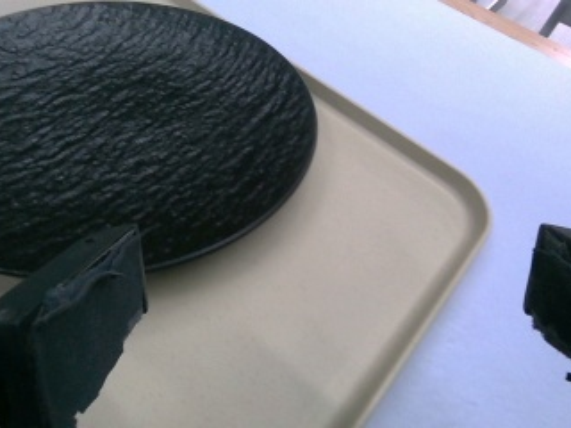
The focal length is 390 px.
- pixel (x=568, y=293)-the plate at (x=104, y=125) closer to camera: pixel (x=568, y=293)
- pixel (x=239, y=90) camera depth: 241 mm
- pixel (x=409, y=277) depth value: 192 mm
